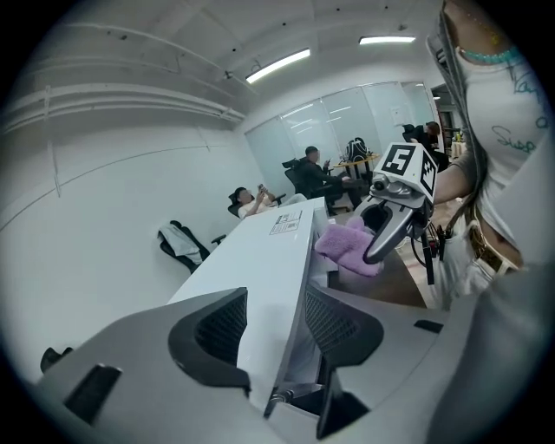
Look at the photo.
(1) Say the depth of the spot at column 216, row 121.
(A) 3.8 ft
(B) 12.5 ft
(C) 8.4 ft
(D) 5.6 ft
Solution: C
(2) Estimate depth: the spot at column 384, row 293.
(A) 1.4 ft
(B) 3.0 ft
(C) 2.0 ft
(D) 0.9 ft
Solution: D
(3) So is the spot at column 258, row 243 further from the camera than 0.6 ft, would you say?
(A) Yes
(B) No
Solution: A
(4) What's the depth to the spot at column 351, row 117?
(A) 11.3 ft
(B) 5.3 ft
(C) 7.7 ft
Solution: C
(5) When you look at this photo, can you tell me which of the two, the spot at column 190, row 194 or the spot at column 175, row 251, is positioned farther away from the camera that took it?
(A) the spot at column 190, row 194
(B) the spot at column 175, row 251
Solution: A
